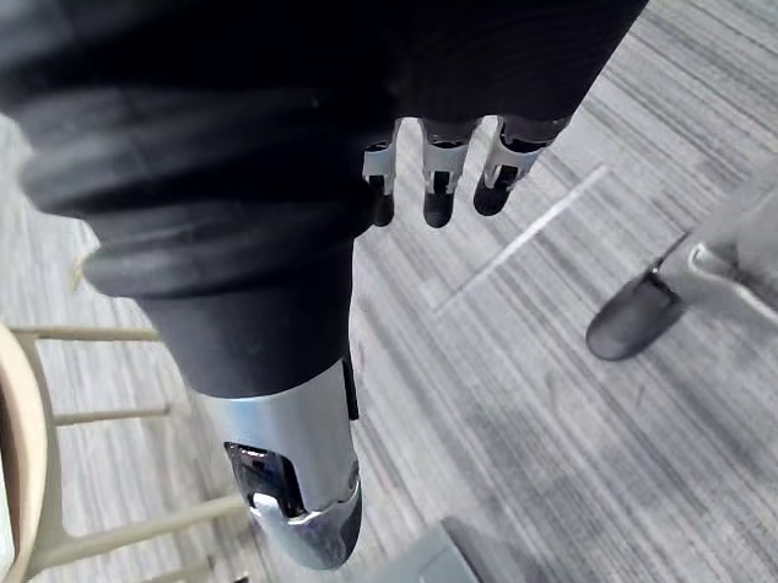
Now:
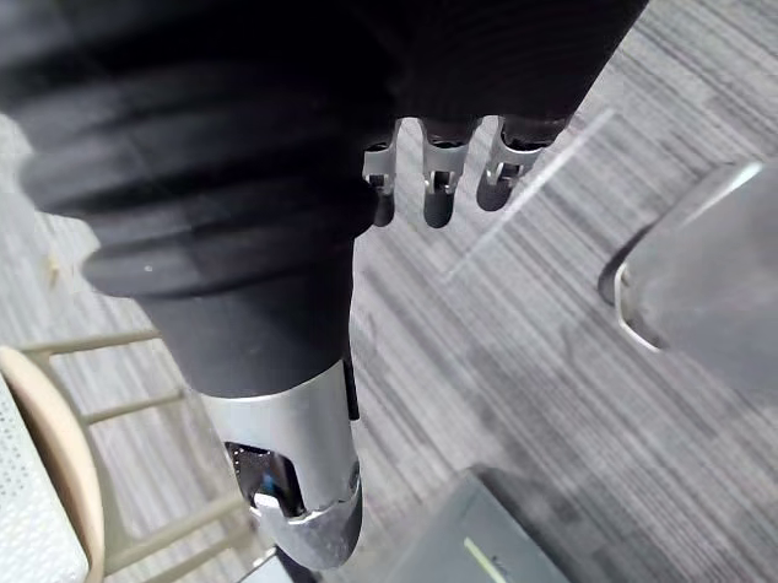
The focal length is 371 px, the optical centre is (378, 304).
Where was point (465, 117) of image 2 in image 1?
on the gripper
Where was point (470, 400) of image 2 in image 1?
[449, 444]
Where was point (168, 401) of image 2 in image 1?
[154, 415]
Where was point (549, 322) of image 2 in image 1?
[534, 367]
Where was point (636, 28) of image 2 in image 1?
[630, 94]
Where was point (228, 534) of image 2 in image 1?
[185, 564]
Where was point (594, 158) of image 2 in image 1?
[587, 211]
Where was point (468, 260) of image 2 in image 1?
[459, 298]
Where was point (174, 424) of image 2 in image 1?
[156, 440]
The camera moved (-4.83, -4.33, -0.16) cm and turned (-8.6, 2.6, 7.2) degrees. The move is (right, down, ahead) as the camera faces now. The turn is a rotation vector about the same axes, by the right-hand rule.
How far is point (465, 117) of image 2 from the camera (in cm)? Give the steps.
Same point in image 1: it moves with the camera, so can't triangulate
Depth: about 8.5 cm
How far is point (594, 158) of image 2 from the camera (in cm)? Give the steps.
Same point in image 1: (587, 211)
Lens distortion: small
Without the rotation = (587, 211) rotated by (8.6, -2.6, -7.2) degrees = (559, 126)
Parallax in x = 559 - 594 = -35 px
Pixels from centre = 559 - 378 = 181 px
Depth = (focal length * move right - pixels from centre * move ahead) / parallax = (371 * (-4.83) - 181 * (-0.16)) / (-35) = (-1791.93 - (-28.96)) / (-35) = -1762.97 / (-35) = 50.4 cm
